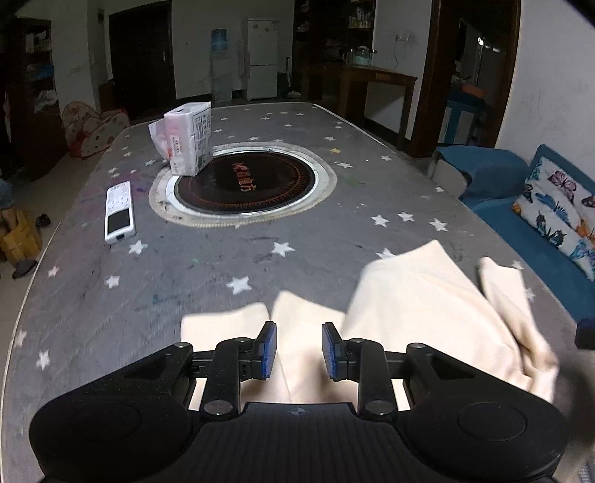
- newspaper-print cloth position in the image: Newspaper-print cloth not visible
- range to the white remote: 334 mm
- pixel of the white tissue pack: (185, 145)
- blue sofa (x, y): (512, 232)
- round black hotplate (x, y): (245, 182)
